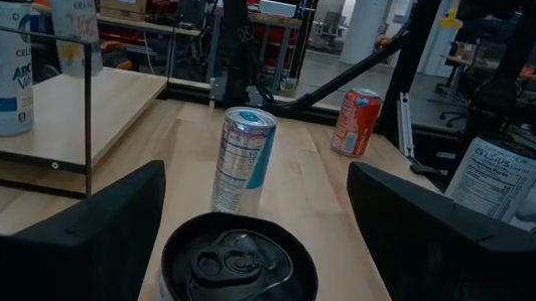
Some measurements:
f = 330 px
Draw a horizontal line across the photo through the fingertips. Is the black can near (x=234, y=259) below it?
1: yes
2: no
1
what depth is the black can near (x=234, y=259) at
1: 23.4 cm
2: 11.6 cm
2
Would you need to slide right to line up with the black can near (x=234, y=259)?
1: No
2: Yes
1
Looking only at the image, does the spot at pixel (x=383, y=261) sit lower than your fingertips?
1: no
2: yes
2
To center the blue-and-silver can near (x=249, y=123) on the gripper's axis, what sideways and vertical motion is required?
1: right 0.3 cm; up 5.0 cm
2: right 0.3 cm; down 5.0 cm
2
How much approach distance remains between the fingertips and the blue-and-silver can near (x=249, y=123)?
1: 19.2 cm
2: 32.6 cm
1
